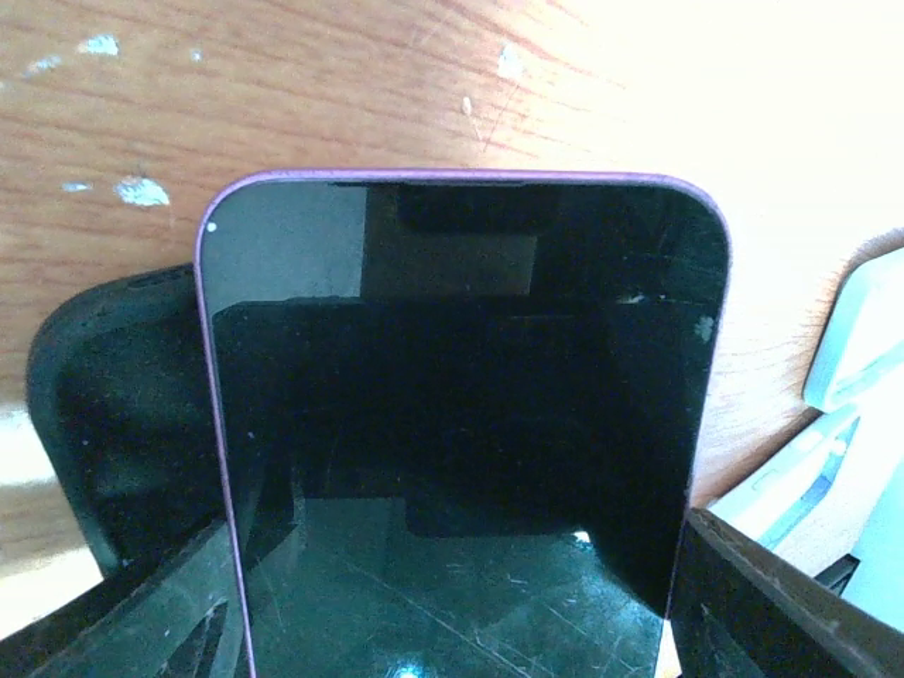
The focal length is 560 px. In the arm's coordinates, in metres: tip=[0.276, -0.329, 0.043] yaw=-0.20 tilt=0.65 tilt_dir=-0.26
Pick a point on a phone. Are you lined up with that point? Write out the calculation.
Phone: at (459, 360)
Going straight down, the gripper lands at: (455, 542)
Offset right in the picture ≈ 0.000 m
Offset up in the picture ≈ 0.037 m
Picture right, in the arm's axes = (cos(yaw), sin(yaw)) = (cos(-0.20), sin(-0.20)) = (0.980, -0.199)
Picture up, in the arm's axes = (-sin(yaw), cos(yaw)) = (0.199, 0.980)
Move = offset right × picture right + offset up × picture up = 0.000 × (0.980, -0.199) + 0.037 × (0.199, 0.980) = (0.007, 0.036) m
Goal = tip + move = (0.276, -0.329) + (0.007, 0.036) = (0.283, -0.293) m
Length of the move = √(0.007² + 0.036²) = 0.037 m
Lined up (within 0.02 m)? 0.037 ≥ 0.02, so no
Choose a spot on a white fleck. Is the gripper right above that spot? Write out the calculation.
White fleck: at (143, 191)
Going straight down, the gripper lands at: (455, 542)
Offset right in the picture ≈ -0.030 m
Offset up in the picture ≈ 0.058 m
Picture right, in the arm's axes = (cos(yaw), sin(yaw)) = (cos(-0.20), sin(-0.20)) = (0.980, -0.199)
Picture up, in the arm's axes = (-sin(yaw), cos(yaw)) = (0.199, 0.980)
Move = offset right × picture right + offset up × picture up = -0.030 × (0.980, -0.199) + 0.058 × (0.199, 0.980) = (-0.018, 0.063) m
Goal = tip + move = (0.276, -0.329) + (-0.018, 0.063) = (0.258, -0.266) m
Length of the move = √((-0.018)² + 0.063²) = 0.066 m
Lined up (within 0.02 m)? 0.066 ≥ 0.02, so no
